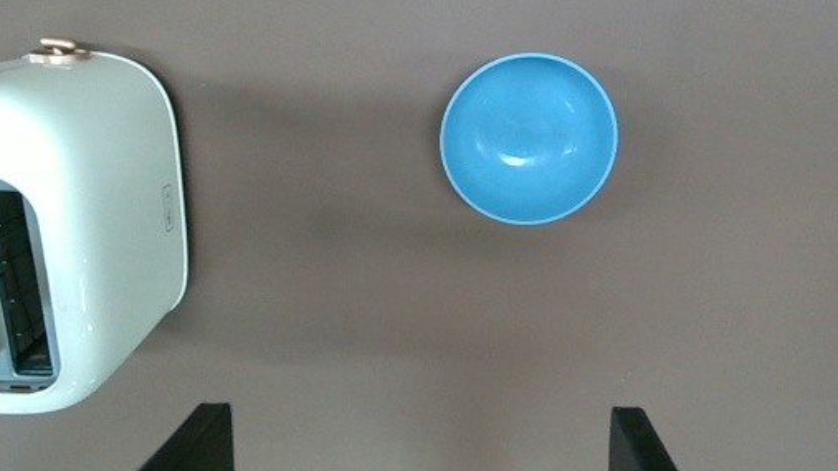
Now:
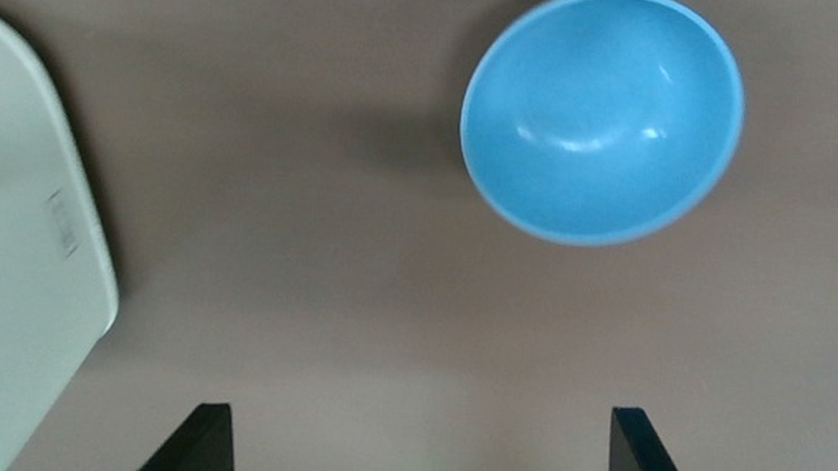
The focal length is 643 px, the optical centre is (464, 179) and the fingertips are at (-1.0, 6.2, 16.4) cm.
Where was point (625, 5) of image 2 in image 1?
[539, 63]
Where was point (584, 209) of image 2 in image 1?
[524, 203]
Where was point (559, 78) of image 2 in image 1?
[503, 115]
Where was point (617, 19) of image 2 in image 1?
[535, 73]
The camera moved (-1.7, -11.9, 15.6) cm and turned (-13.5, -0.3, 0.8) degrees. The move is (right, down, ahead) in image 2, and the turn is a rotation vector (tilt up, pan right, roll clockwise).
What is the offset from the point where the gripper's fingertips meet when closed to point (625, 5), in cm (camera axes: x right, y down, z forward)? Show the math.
Match in image 1: (539, 63)
Lens distortion: small
Without the rotation = (539, 63) rotated by (13.5, 0.3, -0.8) degrees = (545, -105)
Shift in y = -105 - 5 = -110 px
Pixels from centre = -105 - 179 = -284 px
Depth = (focal length * move down - pixels from centre * move ahead) / shift = (643 * (-11.9) - (-284) * 15.6) / (-110) = (-7651.7 - (-4430.4)) / (-110) = -3221.3 / (-110) = 29.3 cm
Right of the camera = (x - centre x) * depth / focal length = (625 - 464) * 29.3 / 643 = 7.3 cm
Down from the camera = (y - centre y) * depth / focal length = (5 - 179) * 29.3 / 643 = -7.9 cm
Offset = (right, down, depth) - fingertips = (7.3, -7.9, 29.3) - (-1.0, 6.2, 16.4) = (8.3, -14.1, 12.9) cm
Is that point where the fingertips would close? no
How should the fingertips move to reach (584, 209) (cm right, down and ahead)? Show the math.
Match in image 1: (524, 203)
Lens distortion: small
Without the rotation = (524, 203) rotated by (13.5, 0.3, -0.8) degrees = (528, 49)
Shift in y = 49 - 209 = -160 px
Pixels from centre = 49 - 179 = -130 px
Depth = (focal length * move down - pixels from centre * move ahead) / shift = (643 * (-11.9) - (-130) * 15.6) / (-160) = (-7651.7 - (-2028)) / (-160) = -5623.7 / (-160) = 35.1 cm
Right of the camera = (x - centre x) * depth / focal length = (584 - 464) * 35.1 / 643 = 6.6 cm
Down from the camera = (y - centre y) * depth / focal length = (209 - 179) * 35.1 / 643 = 1.6 cm
Offset = (right, down, depth) - fingertips = (6.6, 1.6, 35.1) - (-1.0, 6.2, 16.4) = (7.6, -4.6, 18.7) cm
Is that point where the fingertips would close? no
